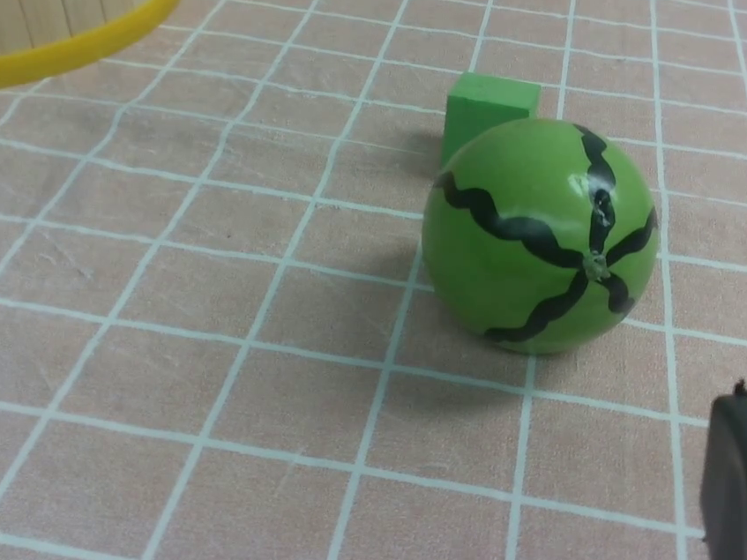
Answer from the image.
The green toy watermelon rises 8 centimetres from the tabletop.
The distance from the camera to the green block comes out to 33 centimetres.
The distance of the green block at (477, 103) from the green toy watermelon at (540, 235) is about 11 centimetres.
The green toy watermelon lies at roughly 23 centimetres from the camera.
